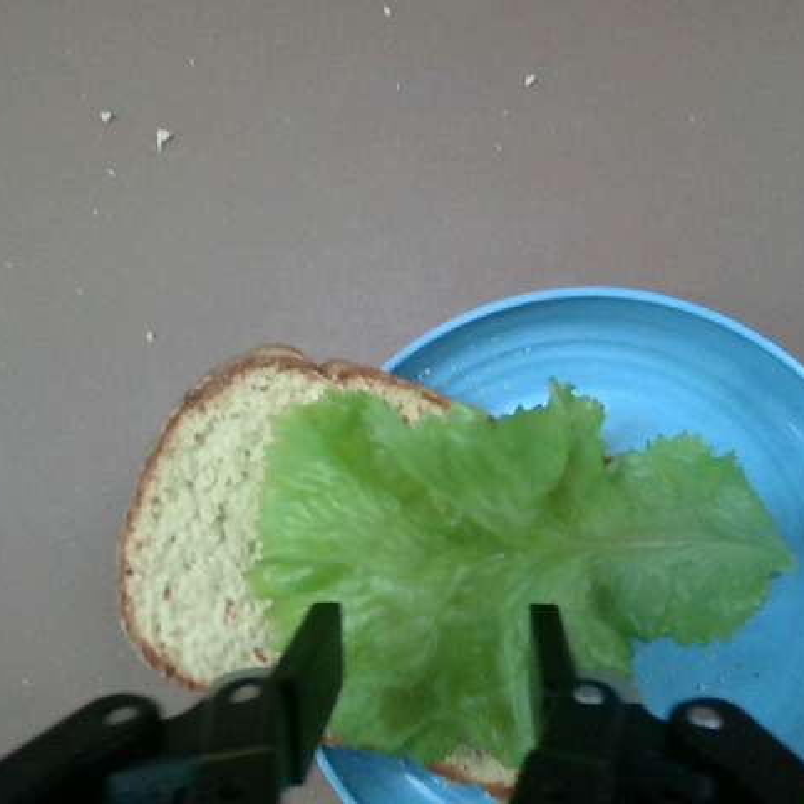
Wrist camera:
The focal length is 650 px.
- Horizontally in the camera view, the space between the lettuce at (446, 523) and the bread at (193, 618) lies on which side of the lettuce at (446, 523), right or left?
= left
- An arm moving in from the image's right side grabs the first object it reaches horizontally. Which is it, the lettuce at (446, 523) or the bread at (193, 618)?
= the lettuce
